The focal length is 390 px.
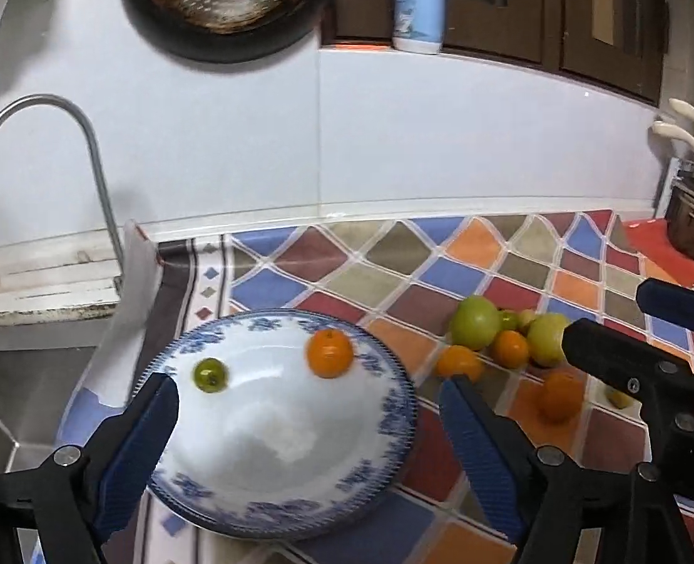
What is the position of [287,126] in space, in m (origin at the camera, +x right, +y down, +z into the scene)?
(-0.063, -0.172, 0.398)

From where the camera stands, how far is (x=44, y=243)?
0.381 metres

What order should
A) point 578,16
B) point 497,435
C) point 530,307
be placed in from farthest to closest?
1. point 578,16
2. point 530,307
3. point 497,435

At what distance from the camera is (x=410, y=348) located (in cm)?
34.3

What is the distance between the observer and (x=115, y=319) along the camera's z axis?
0.956 ft

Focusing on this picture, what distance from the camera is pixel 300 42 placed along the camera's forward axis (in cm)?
34.8

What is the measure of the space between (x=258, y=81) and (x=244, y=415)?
0.328 m

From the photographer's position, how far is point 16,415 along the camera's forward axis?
0.254 m

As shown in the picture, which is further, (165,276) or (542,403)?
(165,276)

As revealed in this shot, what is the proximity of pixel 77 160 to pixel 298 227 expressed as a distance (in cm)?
27.9

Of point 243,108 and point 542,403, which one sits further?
point 243,108

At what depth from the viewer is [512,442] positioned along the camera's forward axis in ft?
0.263

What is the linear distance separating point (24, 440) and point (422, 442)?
34.7 centimetres

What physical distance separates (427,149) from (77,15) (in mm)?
444

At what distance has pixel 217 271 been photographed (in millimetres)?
434

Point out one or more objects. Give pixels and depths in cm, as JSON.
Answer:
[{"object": "small green fruit", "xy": [210, 374], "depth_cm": 27.5}, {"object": "plate", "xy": [376, 482], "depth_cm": 21.8}]

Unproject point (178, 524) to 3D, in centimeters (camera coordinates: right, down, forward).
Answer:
(-10.2, 15.5, 19.0)

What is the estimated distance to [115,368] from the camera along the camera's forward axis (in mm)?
288
